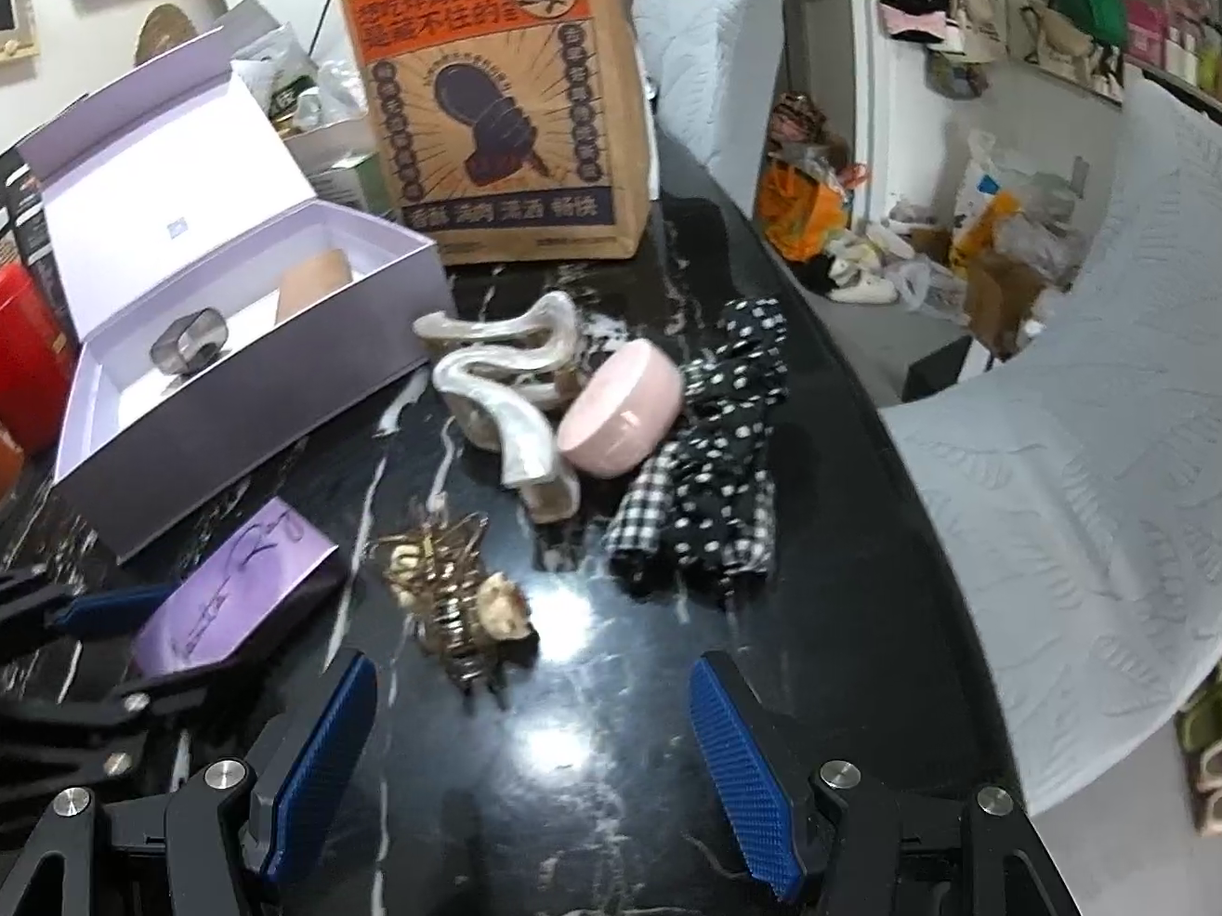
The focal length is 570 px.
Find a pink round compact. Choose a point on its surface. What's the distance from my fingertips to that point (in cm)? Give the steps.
Where the fingertips would meet: at (538, 663), depth ≈ 12.9 cm
Pink round compact: at (629, 405), depth ≈ 17.7 cm
Forward = object depth − fingertip depth = 17.7 − 12.9 = 4.8 cm
Right of the fingertips ≈ 2.9 cm
Down from the fingertips ≈ -6.8 cm
Straight-line distance = √(forward² + right² + down²) = √(4.8² + 2.9² + (-6.8)²) = 8.8 cm
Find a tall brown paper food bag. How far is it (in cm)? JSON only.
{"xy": [490, 28], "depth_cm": 23.0}
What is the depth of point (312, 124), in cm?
44.8
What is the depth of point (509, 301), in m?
0.317
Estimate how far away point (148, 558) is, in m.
0.236
